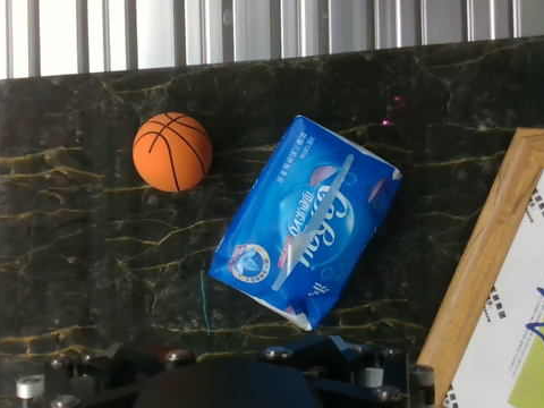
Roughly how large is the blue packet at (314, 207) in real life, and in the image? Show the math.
True size ≈ 13.5 cm
Edge pixels: (261, 301), (352, 143)
Apparent size = √((352 - 261)² + (301 - 143)²) = 182 px
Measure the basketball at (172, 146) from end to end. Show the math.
True size ≈ 5.8 cm
Edge pixels: (172, 112), (172, 190)
Apparent size = 190 - 112 = 78 px
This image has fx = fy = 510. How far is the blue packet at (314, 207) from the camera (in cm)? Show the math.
Depth = focal length · true size / apparent size = 510 · 13.5 / 182 = 37.8 cm
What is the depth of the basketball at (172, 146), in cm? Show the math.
Depth = focal length · true size / apparent size = 510 · 5.8 / 78 = 37.9 cm
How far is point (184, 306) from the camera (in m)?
0.42
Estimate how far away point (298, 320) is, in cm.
38.9
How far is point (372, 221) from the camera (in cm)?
38.1
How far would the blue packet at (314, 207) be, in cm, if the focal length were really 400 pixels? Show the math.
Depth = focal length · true size / apparent size = 400 · 13.5 / 182 = 29.7 cm
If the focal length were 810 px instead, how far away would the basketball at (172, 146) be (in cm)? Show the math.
Depth = focal length · true size / apparent size = 810 · 5.8 / 78 = 60.2 cm
